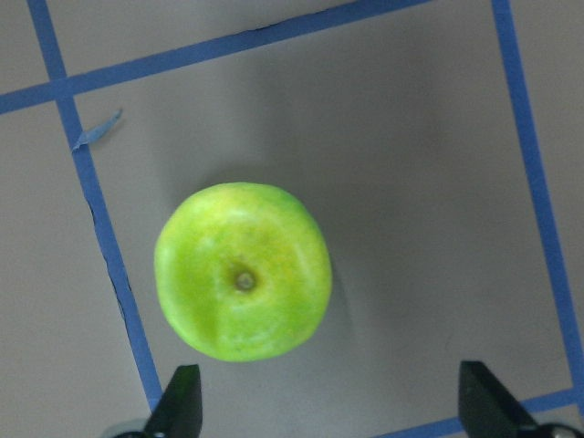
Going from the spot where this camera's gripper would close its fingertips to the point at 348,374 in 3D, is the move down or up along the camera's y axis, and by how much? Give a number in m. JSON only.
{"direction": "down", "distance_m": 0.030}

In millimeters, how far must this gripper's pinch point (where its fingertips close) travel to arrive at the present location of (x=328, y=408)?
96

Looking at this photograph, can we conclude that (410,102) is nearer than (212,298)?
No

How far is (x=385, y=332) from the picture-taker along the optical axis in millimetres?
238

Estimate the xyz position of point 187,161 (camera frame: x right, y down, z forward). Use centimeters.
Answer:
(-5.7, -3.1, 22.7)

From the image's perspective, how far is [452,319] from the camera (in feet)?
0.78

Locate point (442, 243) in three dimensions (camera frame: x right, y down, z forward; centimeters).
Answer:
(8.1, 1.2, 23.3)

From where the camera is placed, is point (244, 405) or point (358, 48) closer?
point (358, 48)

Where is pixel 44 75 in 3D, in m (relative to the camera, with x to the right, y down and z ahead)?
(-0.131, -0.076, 0.221)

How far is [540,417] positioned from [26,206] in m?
0.31

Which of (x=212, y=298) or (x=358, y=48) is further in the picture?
(x=358, y=48)

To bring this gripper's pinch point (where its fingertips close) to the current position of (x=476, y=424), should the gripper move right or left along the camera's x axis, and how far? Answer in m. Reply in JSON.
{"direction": "right", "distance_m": 0.044}

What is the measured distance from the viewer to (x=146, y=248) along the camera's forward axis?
231mm

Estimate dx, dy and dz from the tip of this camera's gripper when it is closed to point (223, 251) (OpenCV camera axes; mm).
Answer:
(-43, -44, 19)

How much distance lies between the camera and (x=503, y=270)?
0.23 m

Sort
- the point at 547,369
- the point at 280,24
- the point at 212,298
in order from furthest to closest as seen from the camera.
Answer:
the point at 547,369
the point at 280,24
the point at 212,298

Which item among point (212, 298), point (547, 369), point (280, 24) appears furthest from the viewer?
point (547, 369)

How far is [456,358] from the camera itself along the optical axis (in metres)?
0.24

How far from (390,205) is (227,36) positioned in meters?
0.12

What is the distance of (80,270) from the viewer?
23.2 centimetres

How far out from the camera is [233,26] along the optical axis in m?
0.22

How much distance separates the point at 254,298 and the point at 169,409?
68 millimetres

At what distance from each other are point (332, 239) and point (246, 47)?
0.11m

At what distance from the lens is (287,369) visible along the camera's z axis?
24.0 centimetres

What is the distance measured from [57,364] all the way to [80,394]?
22mm

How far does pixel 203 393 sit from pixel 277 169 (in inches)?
5.26

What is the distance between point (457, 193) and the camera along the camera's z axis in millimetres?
230
